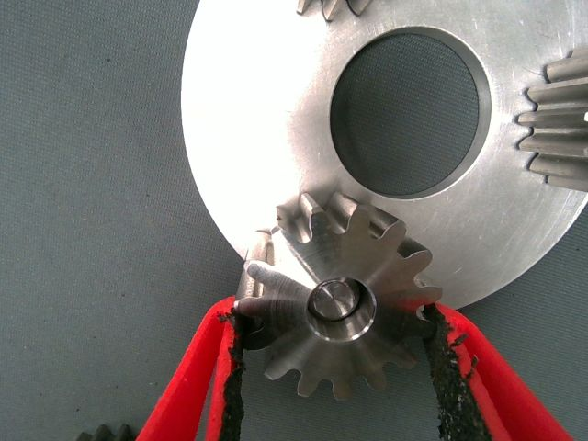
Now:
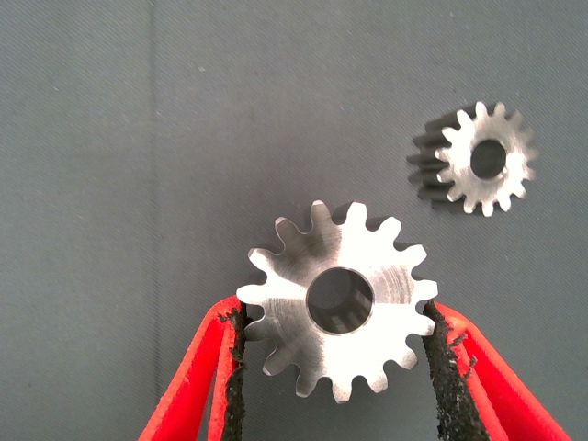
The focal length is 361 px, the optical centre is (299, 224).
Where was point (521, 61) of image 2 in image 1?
[143, 360]
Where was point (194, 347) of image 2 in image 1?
on the gripper
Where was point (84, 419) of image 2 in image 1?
out of view
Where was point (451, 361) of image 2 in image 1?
on the gripper
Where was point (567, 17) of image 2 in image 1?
[168, 300]
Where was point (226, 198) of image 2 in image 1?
out of view
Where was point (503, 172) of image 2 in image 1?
out of view
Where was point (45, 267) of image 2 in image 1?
out of view
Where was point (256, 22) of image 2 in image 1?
out of view
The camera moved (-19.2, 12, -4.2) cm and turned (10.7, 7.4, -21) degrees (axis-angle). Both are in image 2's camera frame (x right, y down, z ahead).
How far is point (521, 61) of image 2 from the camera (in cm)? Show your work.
Same point in image 1: (143, 360)
Lens distortion: small
Corrected for the turn = (143, 360) rotated by (-10.7, -7.4, 21) degrees = (9, 369)
Shift in x = 9 - 521 = -512 px
Pixels from centre = 9 - 299 = -290 px
Depth = (focal length · move right - pixels from centre · move ahead) / shift = (361 · (-19.2) - (-290) · (-4.2)) / (-512) = (-6931.2 - 1218) / (-512) = -8149.2 / (-512) = 15.9 cm
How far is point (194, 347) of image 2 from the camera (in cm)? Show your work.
Same point in image 1: it moves with the camera, so can't triangulate
Depth by eye ≈ 7.2 cm
